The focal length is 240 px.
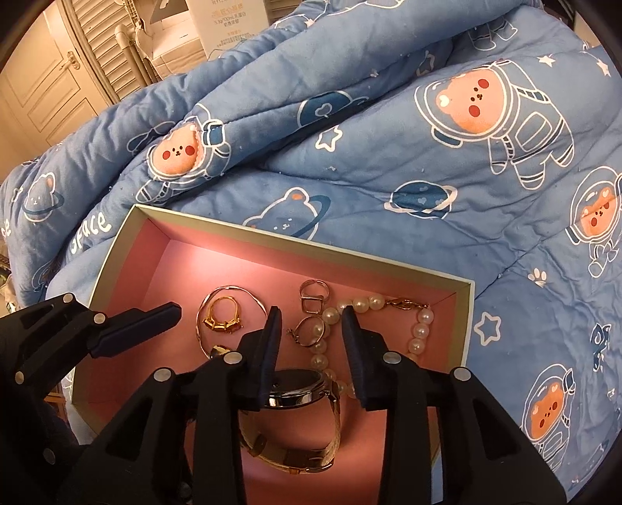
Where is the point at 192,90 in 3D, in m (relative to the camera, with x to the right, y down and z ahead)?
(-0.094, -0.127, 0.142)

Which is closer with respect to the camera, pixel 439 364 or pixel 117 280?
pixel 439 364

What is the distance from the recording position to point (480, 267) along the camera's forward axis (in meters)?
0.14

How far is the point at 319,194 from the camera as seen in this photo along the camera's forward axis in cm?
16.7

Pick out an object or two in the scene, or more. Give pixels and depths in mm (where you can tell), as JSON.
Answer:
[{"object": "pearl bracelet", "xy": [416, 333]}, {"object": "pink-lined box", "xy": [117, 241], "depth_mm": 114}, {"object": "thin bangle", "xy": [234, 289]}, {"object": "gold watch", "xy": [296, 391], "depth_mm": 88}]

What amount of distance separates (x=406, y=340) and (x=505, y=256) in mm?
104

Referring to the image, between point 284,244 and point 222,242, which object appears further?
point 222,242

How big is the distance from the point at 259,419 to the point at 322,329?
0.224 feet

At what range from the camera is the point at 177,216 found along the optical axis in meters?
0.12

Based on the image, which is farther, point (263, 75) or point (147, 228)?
point (147, 228)

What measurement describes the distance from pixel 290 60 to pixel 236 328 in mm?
168

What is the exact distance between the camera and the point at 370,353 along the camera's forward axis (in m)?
0.08

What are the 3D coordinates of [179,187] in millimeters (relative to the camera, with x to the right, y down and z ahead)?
(-98, -47, 156)

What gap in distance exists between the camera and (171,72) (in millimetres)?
640

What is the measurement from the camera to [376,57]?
107 mm

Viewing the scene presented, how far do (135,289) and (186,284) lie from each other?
0.04 meters

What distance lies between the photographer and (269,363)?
0.258 ft

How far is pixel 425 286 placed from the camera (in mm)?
108
